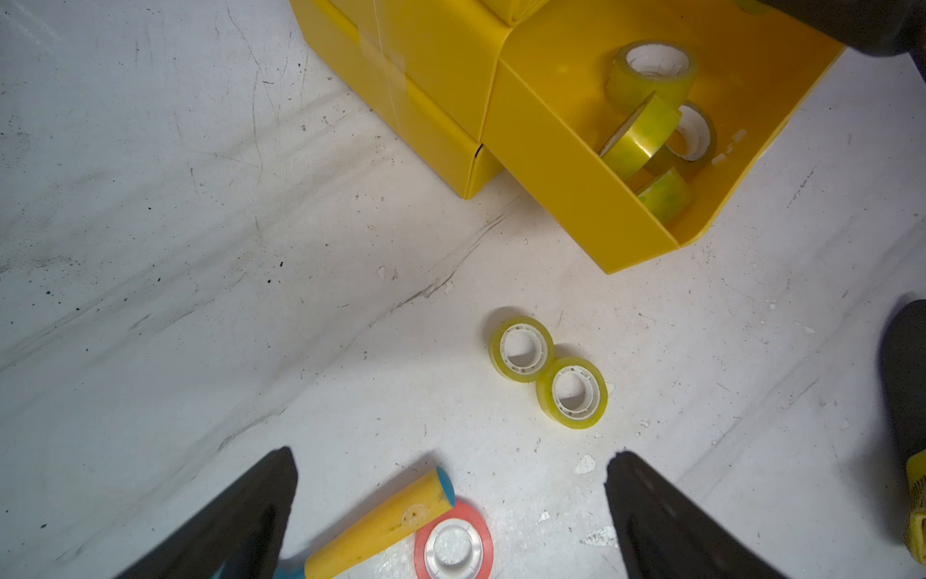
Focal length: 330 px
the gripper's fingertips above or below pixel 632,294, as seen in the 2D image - Below
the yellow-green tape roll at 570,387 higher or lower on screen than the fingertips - Higher
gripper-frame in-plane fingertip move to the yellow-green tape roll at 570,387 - Right: 3.6 inches, then down: 3.8 inches
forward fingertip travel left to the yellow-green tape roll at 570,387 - 5.2 inches
